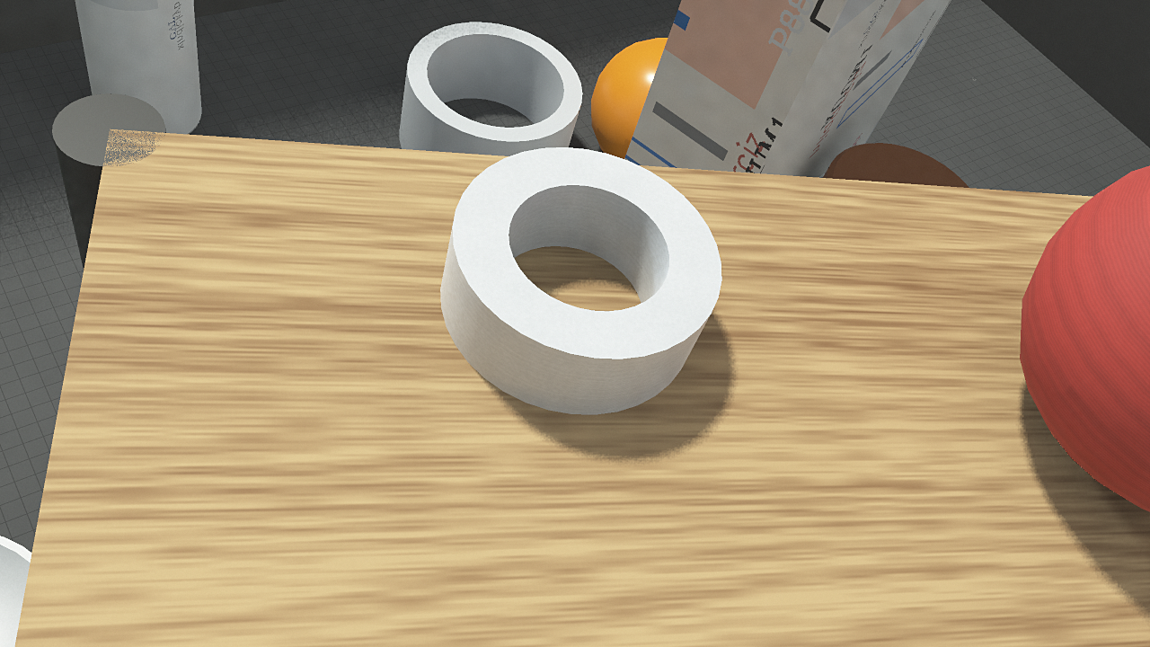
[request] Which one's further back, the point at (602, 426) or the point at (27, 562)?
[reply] The point at (27, 562).
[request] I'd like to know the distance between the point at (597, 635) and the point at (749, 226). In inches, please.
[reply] 4.2 in.
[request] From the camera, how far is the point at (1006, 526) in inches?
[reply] 8.2 in.
